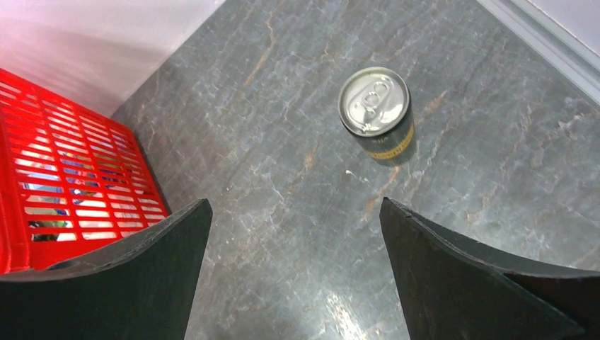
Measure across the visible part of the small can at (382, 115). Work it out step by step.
True size ≈ 5.2 cm
Opposite edges: (341, 121), (411, 112)
Size in the image = √((411 − 341)² + (121 − 112)²) = 71 px
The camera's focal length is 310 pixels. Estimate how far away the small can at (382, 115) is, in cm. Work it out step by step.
Distance from the camera = focal length × true size / size in the image = 310 × 5.2 / 71 = 22.7 cm
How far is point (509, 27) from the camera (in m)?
0.335
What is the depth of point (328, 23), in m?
0.431
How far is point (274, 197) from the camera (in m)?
0.422
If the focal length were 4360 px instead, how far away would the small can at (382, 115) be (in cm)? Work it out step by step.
Distance from the camera = focal length × true size / size in the image = 4360 × 5.2 / 71 = 319.3 cm
